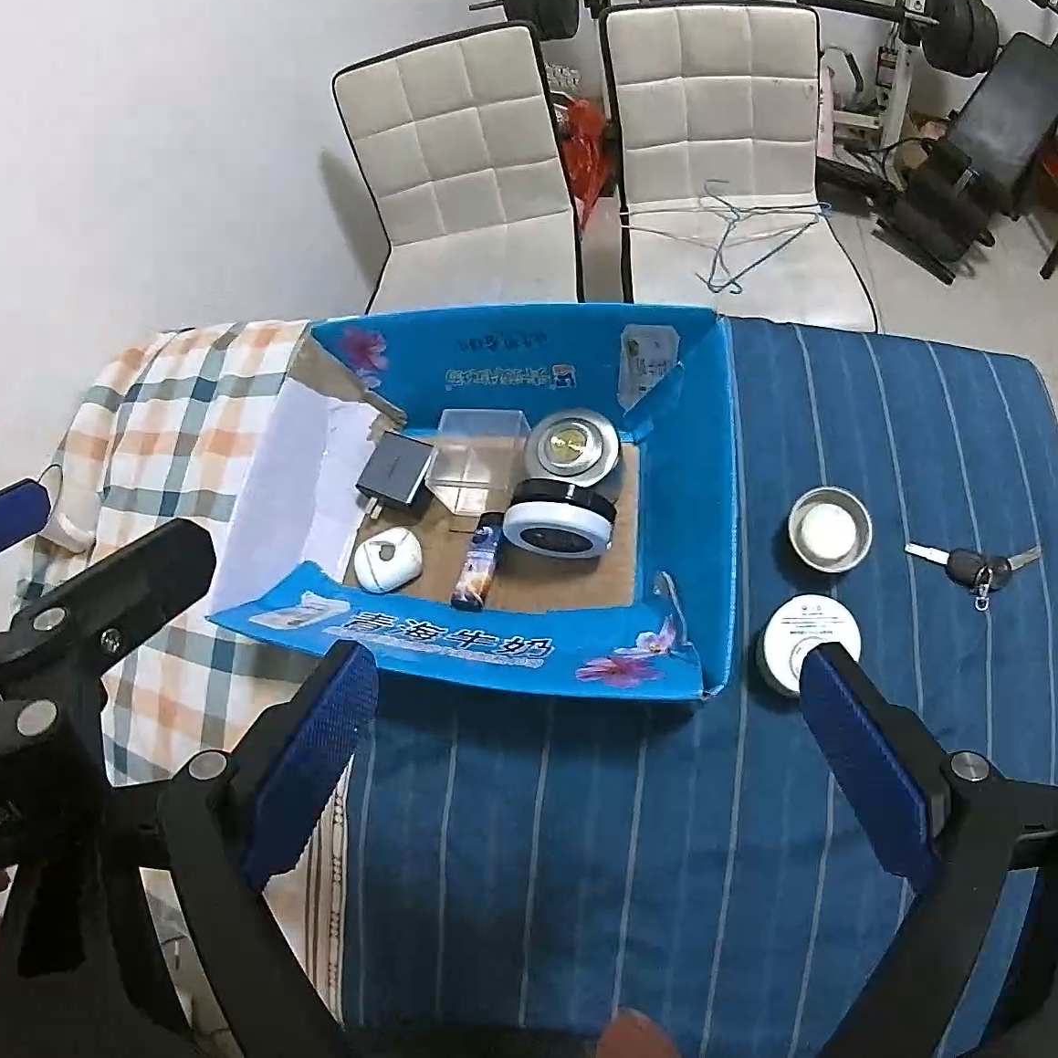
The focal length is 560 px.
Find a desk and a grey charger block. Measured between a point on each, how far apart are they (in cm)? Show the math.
Desk: at (682, 829), depth ≈ 33.4 cm
Grey charger block: at (392, 470), depth ≈ 44.2 cm
Offset across the image ≈ 33.6 cm
Depth offset = 44.2 - 33.4 = 10.8 cm
Straight-line distance = √(offset across the image² + depth offset²) = √(33.6² + 10.8²) = 35.3 cm
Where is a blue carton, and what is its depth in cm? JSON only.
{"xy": [686, 510], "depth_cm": 35.8}
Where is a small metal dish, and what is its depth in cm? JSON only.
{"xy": [830, 529], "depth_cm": 38.7}
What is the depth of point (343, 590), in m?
0.427
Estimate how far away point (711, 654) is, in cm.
28.6
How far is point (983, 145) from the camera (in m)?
1.109
